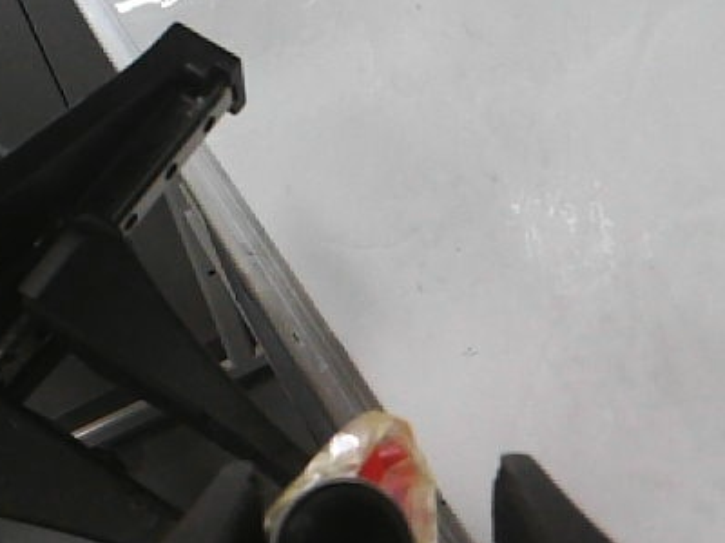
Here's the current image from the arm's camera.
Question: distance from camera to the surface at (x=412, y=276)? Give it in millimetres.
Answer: Depth: 294 millimetres.

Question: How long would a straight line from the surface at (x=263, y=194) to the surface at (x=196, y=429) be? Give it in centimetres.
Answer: They're about 21.0 centimetres apart.

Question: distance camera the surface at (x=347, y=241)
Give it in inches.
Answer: It's about 12.7 inches away.

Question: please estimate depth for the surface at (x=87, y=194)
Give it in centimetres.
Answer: Looks like 18.2 centimetres.

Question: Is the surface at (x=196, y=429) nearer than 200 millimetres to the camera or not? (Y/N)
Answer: Y

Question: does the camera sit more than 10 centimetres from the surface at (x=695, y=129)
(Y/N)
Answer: Y

